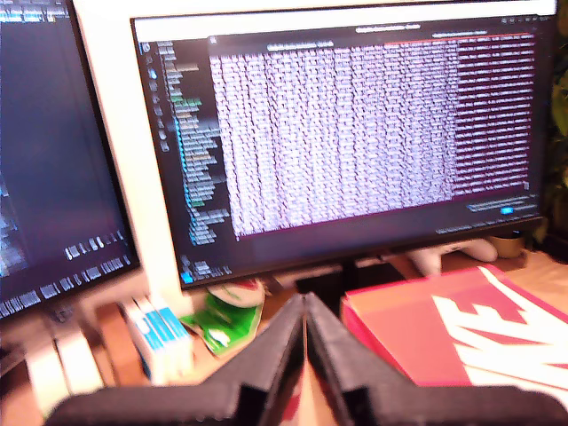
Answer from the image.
Find the distance between pixel [337, 59] and the camera. Report lengths in cm. Answer in JSON.
Answer: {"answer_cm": 49.0}
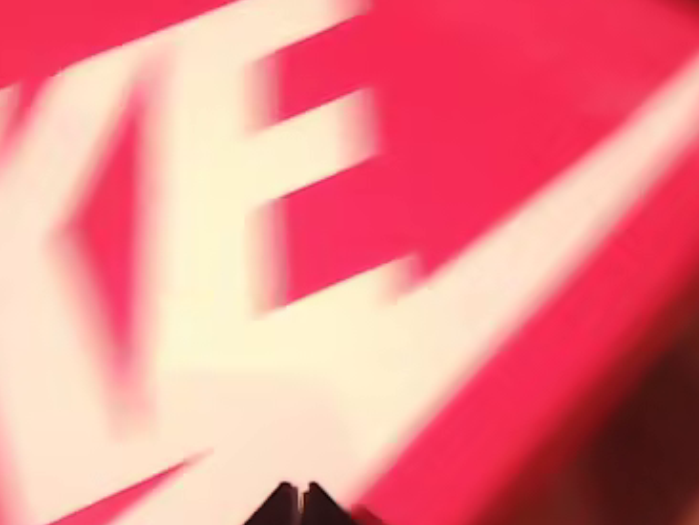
Find the distance between pixel [41, 506] and the camera. Report lengths in cm. Answer in JSON.
Answer: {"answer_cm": 15.4}
